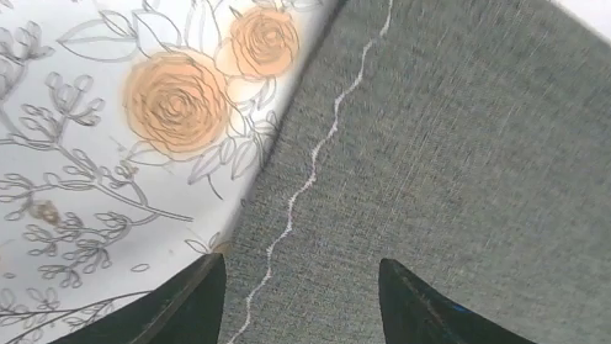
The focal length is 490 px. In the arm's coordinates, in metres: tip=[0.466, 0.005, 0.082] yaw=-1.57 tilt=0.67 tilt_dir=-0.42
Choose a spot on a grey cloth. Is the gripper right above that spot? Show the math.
Grey cloth: at (504, 155)
Spot straight below the gripper: (257, 214)
Error right in the picture ≈ 0.125 m
Error up in the picture ≈ 0.019 m
Picture right, in the arm's axes = (cos(yaw), sin(yaw)) = (cos(-1.57), sin(-1.57)) = (0.001, -1.000)
Picture up, in the arm's axes = (-sin(yaw), cos(yaw)) = (1.000, 0.001)
Move = error right × picture right + error up × picture up = 0.125 × (0.001, -1.000) + 0.019 × (1.000, 0.001) = (0.019, -0.125) m
Target = tip + move = (0.466, 0.005) + (0.019, -0.125) = (0.485, -0.120) m
Distance to move = √(0.019² + (-0.125)²) = 0.126 m
Lined up (within 0.02 m)? 0.126 ≥ 0.02, so no
